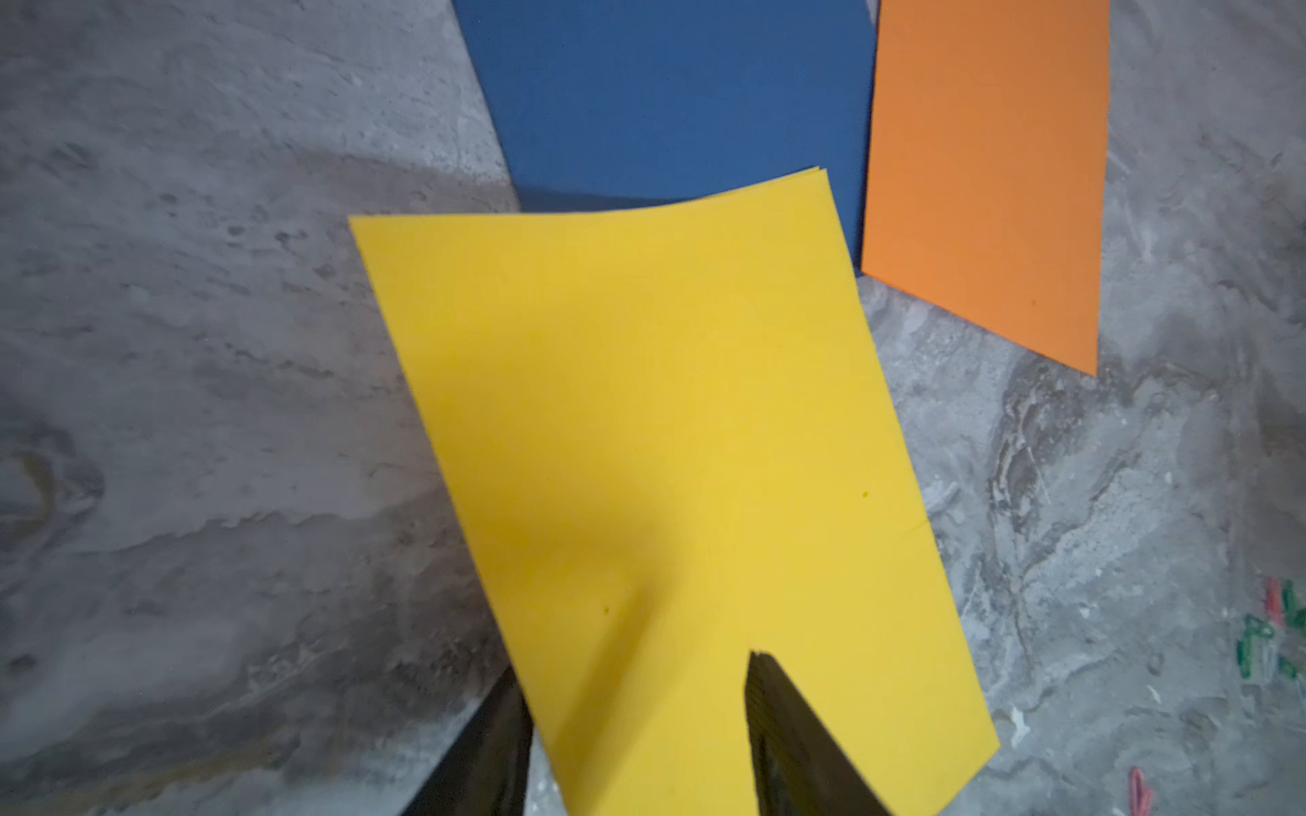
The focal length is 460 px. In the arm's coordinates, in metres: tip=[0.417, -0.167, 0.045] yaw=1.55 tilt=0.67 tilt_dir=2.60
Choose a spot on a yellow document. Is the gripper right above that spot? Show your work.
Yellow document: pixel (641, 364)
Spot straight below the gripper: (621, 652)
Offset right in the image: about 0.006 m
Offset up in the image: about 0.065 m
Image right, in the arm's axes = (cos(yaw), sin(yaw)) = (cos(1.55), sin(1.55)) = (0.021, 1.000)
Image up, in the arm's axes = (-sin(yaw), cos(yaw)) = (-1.000, 0.021)
Move = offset right * image right + offset up * image up = 0.006 * (0.021, 1.000) + 0.065 * (-1.000, 0.021) = (-0.065, 0.007) m
Target = tip + move = (0.417, -0.167) + (-0.065, 0.007) = (0.352, -0.160) m
Distance to move = sqrt((-0.065)^2 + 0.007^2) = 0.065 m
Lined up (within 0.02 m)? 0.065 >= 0.02, so no
